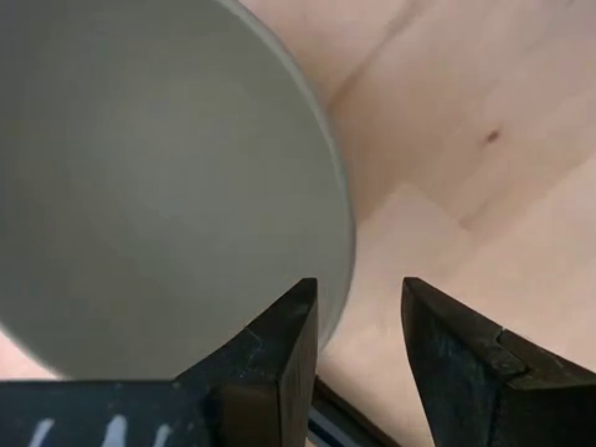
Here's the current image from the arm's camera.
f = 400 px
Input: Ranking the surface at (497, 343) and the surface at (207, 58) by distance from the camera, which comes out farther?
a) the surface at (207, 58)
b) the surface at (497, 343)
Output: a
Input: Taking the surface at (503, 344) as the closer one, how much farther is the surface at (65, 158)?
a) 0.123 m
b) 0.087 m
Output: a
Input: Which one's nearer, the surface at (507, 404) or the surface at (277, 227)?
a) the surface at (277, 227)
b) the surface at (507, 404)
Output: b
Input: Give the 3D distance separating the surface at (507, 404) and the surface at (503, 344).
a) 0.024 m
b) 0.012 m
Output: b
